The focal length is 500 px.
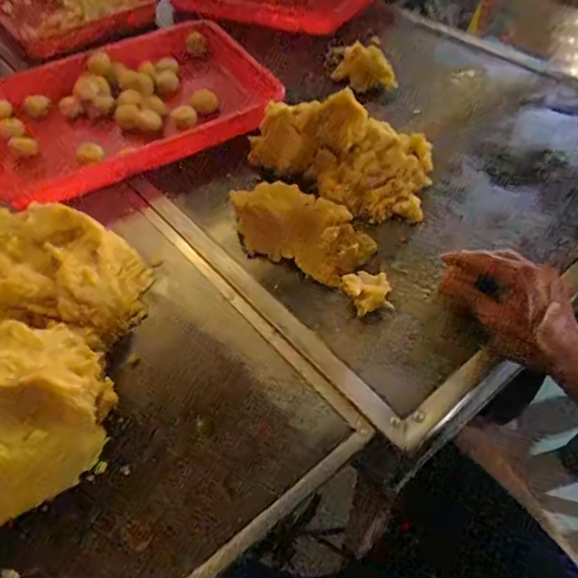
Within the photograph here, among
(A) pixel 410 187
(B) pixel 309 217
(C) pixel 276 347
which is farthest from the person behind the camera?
(A) pixel 410 187

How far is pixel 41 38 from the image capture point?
0.88 meters

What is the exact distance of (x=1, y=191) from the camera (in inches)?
26.41

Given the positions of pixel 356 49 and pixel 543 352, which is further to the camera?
pixel 356 49

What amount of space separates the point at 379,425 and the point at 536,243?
299 millimetres

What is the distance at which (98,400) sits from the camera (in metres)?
0.44

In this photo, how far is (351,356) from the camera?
0.49 meters

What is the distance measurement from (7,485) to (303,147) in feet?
1.50

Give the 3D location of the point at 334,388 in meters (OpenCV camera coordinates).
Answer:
(0.043, 0.093, 0.473)

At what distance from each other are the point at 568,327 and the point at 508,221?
189 mm

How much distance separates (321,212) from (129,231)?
240mm

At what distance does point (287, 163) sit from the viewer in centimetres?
63.0

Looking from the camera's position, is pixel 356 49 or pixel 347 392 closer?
pixel 347 392

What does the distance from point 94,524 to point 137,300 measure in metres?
0.23

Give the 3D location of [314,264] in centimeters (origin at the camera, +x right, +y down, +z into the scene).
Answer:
(2.8, -2.6, 54.8)

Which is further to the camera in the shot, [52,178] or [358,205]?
[52,178]

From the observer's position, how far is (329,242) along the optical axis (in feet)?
1.81

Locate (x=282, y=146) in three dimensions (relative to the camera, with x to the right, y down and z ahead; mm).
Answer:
(-8, -177, 623)

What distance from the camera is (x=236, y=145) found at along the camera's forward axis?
65.1 centimetres

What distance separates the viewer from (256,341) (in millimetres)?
511

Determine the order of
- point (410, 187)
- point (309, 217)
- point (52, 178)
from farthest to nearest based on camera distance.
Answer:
point (52, 178), point (410, 187), point (309, 217)

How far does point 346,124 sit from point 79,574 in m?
0.52

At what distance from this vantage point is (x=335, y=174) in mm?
592
